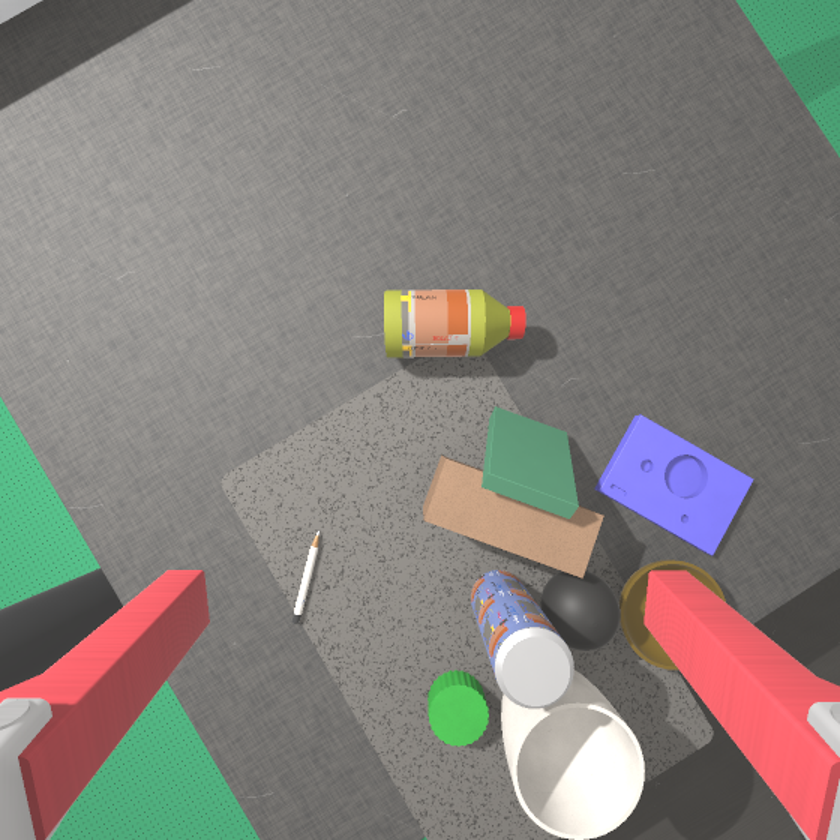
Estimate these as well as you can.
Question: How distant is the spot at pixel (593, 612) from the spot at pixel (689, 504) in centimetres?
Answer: around 15.0 cm

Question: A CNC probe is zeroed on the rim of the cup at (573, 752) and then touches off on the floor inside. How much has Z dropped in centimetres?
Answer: around 10.2 cm

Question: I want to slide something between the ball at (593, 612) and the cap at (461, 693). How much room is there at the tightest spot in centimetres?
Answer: around 8.5 cm

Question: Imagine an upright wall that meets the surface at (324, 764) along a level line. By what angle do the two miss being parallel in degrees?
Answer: around 90 degrees

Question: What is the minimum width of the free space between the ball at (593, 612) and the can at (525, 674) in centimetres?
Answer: around 0.7 cm

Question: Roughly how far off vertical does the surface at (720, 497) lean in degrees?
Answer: around 90 degrees

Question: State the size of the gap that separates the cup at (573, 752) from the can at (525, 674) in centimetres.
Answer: around 2.0 cm

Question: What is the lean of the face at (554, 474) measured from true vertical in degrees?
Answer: around 36 degrees

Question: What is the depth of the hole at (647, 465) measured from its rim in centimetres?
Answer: around 0.6 cm

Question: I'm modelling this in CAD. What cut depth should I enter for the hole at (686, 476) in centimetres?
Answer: around 0.9 cm

